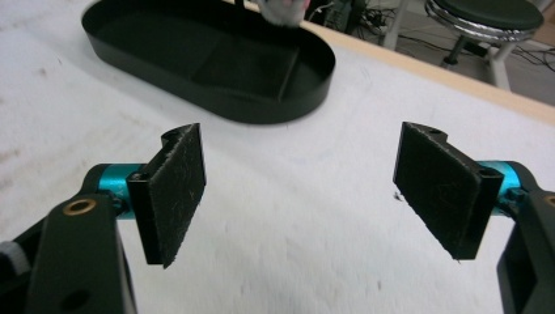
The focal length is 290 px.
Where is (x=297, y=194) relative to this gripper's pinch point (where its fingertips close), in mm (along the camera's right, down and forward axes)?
(7, 23, 109)

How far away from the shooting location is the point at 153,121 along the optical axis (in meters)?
0.259

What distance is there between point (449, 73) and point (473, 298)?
0.299 metres

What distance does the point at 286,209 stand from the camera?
212 mm

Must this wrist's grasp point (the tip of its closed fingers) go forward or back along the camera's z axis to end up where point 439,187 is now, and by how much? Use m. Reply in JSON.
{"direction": "back", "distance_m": 0.026}

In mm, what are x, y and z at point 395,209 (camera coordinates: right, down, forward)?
(92, 41, 219)

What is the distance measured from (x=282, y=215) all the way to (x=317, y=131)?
9.5cm

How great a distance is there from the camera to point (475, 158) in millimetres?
261

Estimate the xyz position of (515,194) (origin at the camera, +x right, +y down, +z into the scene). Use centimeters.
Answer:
(6.4, 1.0, 7.6)

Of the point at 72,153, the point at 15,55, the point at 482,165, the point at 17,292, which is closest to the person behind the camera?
the point at 17,292

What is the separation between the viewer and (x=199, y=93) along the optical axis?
262 mm

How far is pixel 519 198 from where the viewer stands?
0.076m

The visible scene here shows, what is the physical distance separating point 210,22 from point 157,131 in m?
0.199

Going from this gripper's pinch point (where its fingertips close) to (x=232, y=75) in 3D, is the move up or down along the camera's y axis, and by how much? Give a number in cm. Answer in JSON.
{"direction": "up", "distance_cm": 9.5}

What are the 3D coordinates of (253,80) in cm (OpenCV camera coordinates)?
(-2.6, -8.2, 30.7)

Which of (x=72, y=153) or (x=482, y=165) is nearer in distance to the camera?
(x=482, y=165)

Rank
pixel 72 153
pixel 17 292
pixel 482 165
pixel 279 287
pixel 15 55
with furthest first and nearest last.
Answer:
pixel 15 55
pixel 72 153
pixel 279 287
pixel 482 165
pixel 17 292

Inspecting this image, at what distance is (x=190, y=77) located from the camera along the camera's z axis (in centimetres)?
30.1

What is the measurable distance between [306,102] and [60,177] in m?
0.209

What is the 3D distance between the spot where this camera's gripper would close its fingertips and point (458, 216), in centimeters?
5.5

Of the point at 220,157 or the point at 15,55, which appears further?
the point at 15,55

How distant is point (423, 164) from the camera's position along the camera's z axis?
0.307 ft

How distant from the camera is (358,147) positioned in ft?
0.849

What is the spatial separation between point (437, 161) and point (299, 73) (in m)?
0.256

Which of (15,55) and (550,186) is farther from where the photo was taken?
(15,55)

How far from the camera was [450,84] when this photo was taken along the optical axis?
1.160 ft

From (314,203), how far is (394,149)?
0.099 meters
